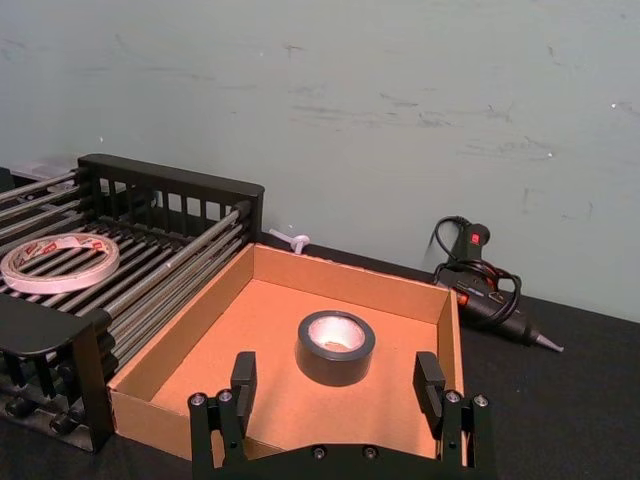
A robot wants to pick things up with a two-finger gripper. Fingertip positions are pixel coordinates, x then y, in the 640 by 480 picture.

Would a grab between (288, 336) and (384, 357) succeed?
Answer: Yes

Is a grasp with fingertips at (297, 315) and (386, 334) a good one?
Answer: No

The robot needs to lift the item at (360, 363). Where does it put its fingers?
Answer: [[283, 345], [385, 363]]

